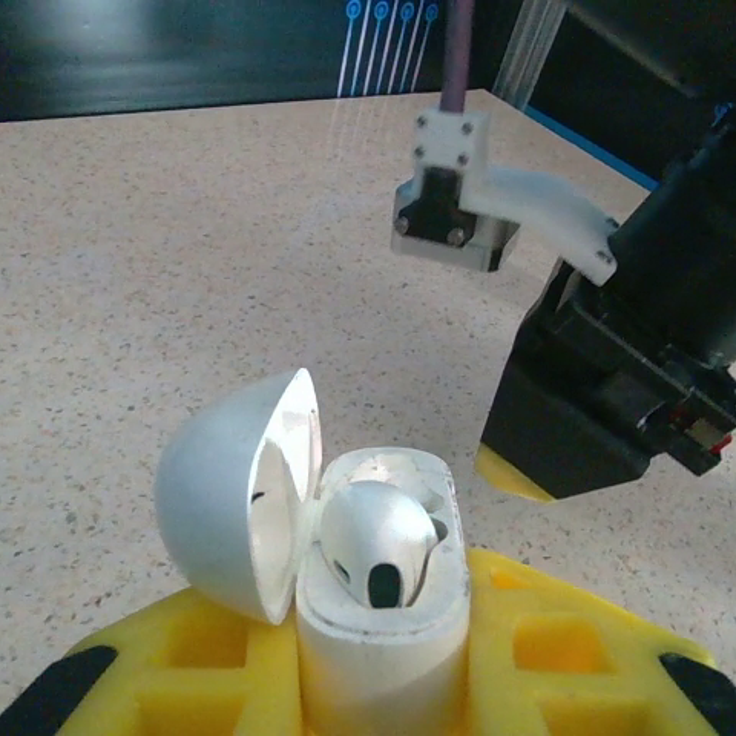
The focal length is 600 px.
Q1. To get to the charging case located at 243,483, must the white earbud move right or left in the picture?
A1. left

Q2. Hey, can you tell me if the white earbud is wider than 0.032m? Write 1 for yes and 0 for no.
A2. 0

